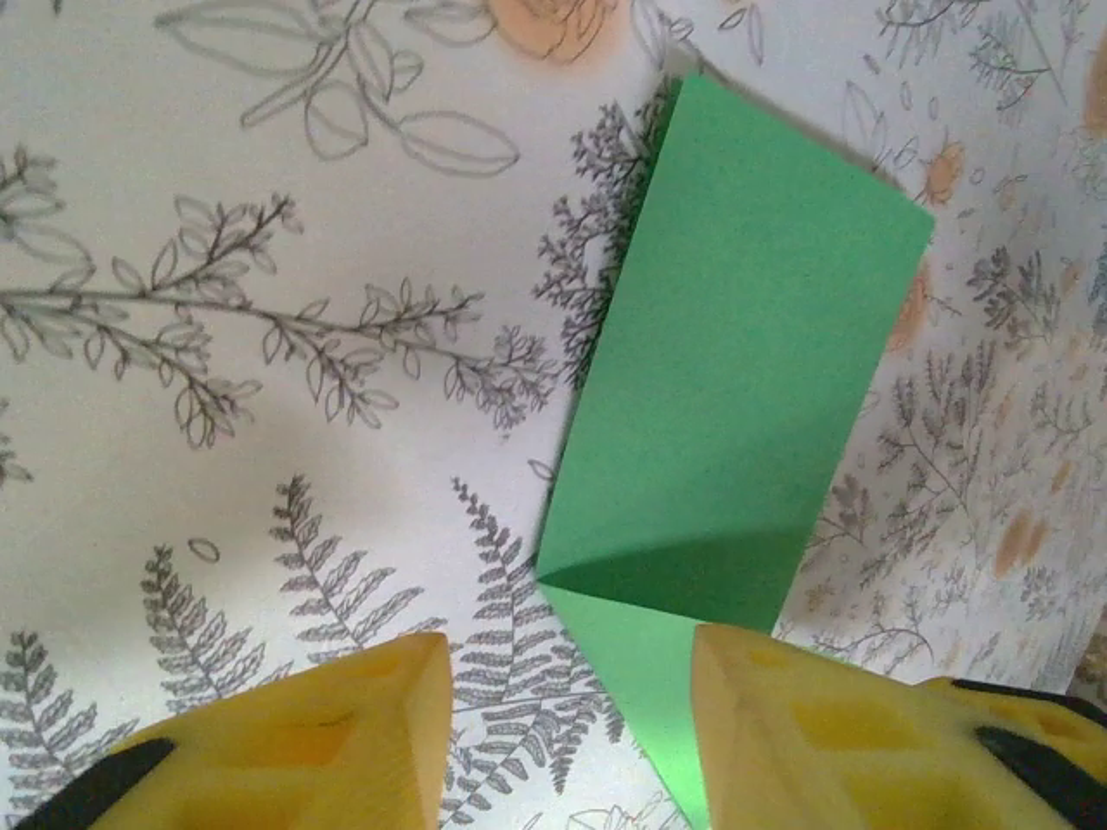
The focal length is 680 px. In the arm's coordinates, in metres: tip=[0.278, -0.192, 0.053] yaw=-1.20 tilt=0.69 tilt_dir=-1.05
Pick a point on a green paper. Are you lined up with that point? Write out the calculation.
Green paper: at (770, 267)
Spot straight below the gripper: (436, 551)
Offset right in the picture ~ 0.079 m
Offset up in the picture ~ 0.044 m
Picture right, in the arm's axes = (cos(yaw), sin(yaw)) = (cos(-1.20), sin(-1.20)) = (0.362, -0.932)
Picture up, in the arm's axes = (-sin(yaw), cos(yaw)) = (0.932, 0.362)
Move = offset right * picture right + offset up * picture up = 0.079 * (0.362, -0.932) + 0.044 * (0.932, 0.362) = (0.070, -0.058) m
Goal = tip + move = (0.278, -0.192) + (0.070, -0.058) = (0.348, -0.250) m
Distance to move = sqrt(0.070**2 + (-0.058)**2) = 0.091 m
Lined up (within 0.02 m)? 0.091 >= 0.02, so no
